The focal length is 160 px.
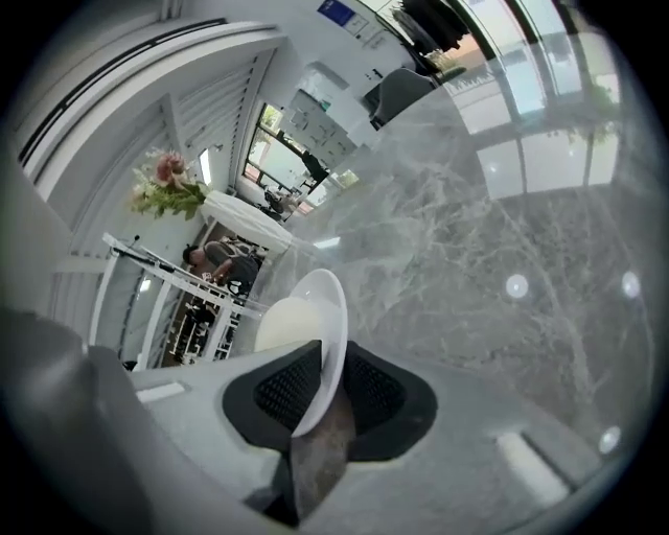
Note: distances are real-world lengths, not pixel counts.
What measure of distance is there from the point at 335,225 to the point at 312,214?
141mm

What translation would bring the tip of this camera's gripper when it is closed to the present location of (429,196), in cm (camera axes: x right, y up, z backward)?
(8.7, 11.0, -0.6)

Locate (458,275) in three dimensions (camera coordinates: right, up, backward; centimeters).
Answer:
(7.0, -0.5, -7.4)

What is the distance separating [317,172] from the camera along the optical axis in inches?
126.75

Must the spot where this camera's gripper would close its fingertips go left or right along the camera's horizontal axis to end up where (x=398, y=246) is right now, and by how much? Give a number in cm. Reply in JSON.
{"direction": "right", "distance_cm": 5.9}

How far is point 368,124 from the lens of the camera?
1807 millimetres

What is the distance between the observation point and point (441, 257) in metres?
0.086

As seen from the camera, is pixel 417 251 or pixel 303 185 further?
pixel 303 185

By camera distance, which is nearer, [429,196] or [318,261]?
[429,196]

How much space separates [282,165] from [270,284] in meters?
4.720

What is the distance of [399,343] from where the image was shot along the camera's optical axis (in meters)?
0.084

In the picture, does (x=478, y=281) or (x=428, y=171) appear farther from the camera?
(x=428, y=171)

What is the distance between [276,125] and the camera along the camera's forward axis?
2.848 m

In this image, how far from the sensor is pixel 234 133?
9.207 ft

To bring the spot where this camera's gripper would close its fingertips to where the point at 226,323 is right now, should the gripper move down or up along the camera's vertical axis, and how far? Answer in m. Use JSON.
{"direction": "down", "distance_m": 0.323}

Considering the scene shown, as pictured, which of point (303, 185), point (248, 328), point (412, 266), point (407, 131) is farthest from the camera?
point (303, 185)

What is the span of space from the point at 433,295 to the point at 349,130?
2855 millimetres

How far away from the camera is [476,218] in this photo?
76mm

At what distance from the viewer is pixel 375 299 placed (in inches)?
4.41

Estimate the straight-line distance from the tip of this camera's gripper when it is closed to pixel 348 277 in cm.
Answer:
6.3

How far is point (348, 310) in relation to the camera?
0.423 ft

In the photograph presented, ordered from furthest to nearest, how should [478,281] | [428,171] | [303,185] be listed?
[303,185], [428,171], [478,281]

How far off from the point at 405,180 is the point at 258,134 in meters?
4.797

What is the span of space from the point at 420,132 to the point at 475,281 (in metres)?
0.216

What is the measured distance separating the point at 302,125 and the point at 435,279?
3210 millimetres

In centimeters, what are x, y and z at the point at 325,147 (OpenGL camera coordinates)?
(-11.0, 213.6, -247.7)

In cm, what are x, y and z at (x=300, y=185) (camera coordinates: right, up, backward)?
(-79.5, 205.0, -374.7)
